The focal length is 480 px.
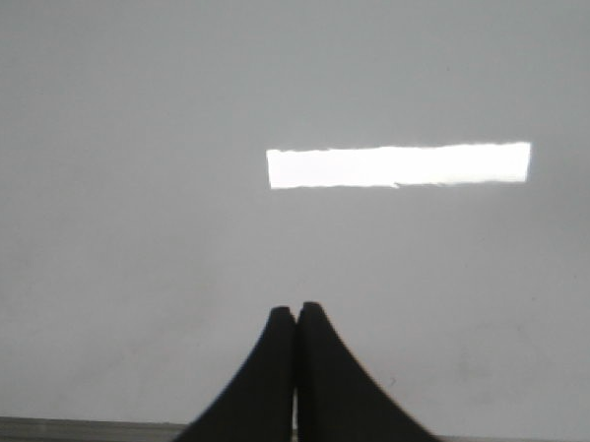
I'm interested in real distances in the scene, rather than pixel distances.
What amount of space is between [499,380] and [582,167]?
132 millimetres

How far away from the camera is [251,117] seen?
0.32m

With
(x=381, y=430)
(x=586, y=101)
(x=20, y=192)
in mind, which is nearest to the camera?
(x=381, y=430)

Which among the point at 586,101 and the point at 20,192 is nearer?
the point at 586,101

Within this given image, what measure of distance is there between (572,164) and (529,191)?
31 mm

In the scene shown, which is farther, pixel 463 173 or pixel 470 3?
pixel 470 3

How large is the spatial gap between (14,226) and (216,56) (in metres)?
0.17

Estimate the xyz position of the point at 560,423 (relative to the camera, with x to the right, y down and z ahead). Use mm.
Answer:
(130, 99, 239)

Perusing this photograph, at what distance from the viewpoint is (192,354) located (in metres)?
0.27

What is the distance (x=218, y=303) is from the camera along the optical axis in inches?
10.93

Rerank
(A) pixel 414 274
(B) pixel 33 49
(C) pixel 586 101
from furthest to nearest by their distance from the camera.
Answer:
(B) pixel 33 49
(C) pixel 586 101
(A) pixel 414 274

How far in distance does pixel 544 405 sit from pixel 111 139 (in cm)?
29.7

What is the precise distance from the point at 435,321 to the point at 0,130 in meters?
0.31

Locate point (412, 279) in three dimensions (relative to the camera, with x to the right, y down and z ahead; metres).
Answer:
(0.065, 0.032, 0.269)

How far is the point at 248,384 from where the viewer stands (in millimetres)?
81

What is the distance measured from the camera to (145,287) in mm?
286

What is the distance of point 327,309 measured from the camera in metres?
0.27

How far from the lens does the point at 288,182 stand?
29.8 centimetres

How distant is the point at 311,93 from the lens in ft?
1.04

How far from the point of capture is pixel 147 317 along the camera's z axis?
27.9cm

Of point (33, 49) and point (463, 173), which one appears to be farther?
point (33, 49)

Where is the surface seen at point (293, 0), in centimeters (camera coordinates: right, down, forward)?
(-0.1, -15.8, 34.4)

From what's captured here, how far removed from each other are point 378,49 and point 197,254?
18.0 cm
